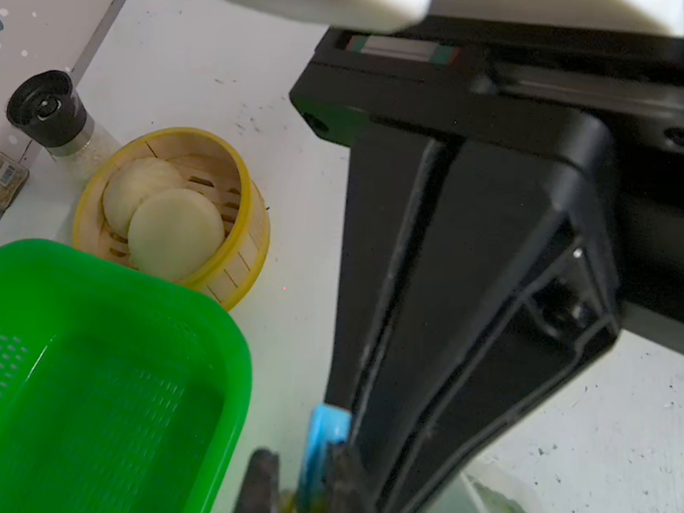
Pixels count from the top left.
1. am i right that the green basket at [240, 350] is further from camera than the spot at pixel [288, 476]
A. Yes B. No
B
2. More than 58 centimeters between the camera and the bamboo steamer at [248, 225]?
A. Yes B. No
B
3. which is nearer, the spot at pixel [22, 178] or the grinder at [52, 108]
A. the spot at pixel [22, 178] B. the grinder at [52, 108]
B
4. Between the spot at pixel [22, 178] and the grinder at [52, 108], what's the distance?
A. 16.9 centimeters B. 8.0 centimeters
A
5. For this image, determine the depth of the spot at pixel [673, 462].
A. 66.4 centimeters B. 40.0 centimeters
B
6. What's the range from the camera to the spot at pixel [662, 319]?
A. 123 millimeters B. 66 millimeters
A
